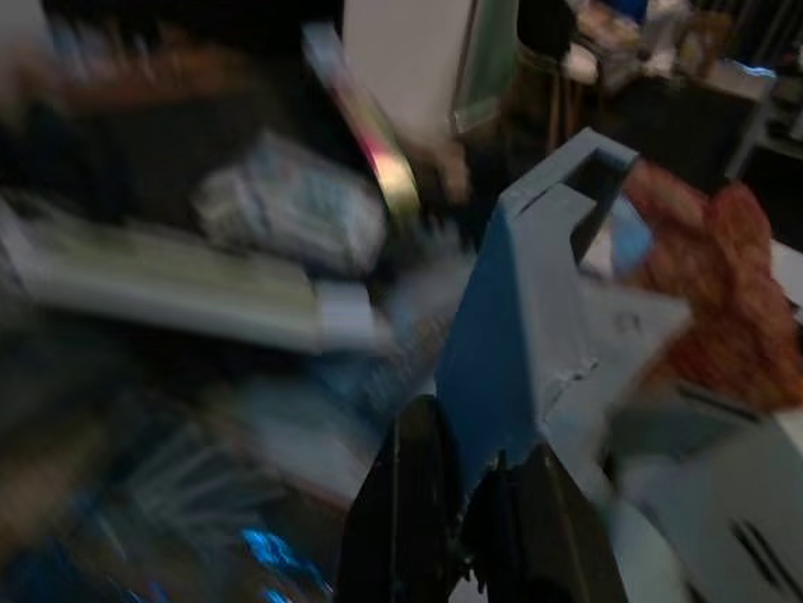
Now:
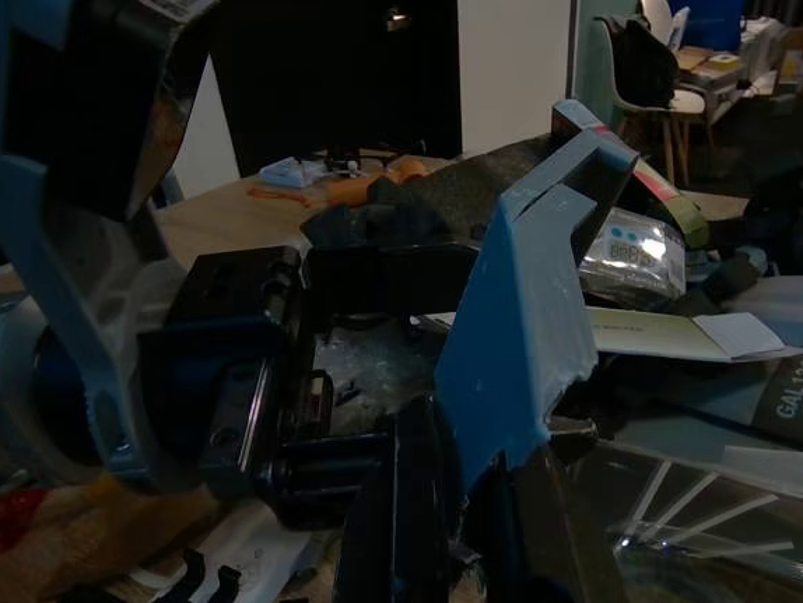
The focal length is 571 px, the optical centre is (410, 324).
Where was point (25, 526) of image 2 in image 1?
out of view
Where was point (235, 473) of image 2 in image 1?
moved
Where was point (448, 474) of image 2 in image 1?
on the gripper
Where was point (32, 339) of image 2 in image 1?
out of view
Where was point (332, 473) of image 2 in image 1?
out of view
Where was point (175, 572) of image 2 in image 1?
out of view
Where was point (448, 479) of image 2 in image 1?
on the gripper
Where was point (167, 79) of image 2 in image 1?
out of view
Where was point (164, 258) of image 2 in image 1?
out of view
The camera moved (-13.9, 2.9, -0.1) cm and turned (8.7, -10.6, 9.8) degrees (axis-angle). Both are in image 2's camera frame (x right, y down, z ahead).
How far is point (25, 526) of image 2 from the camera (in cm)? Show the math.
In image 1: out of view, so can't triangulate
Depth by eye ≈ 25.7 cm
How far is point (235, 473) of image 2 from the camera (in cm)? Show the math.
In image 1: it moved, so can't triangulate
Depth by eye ≈ 11.2 cm
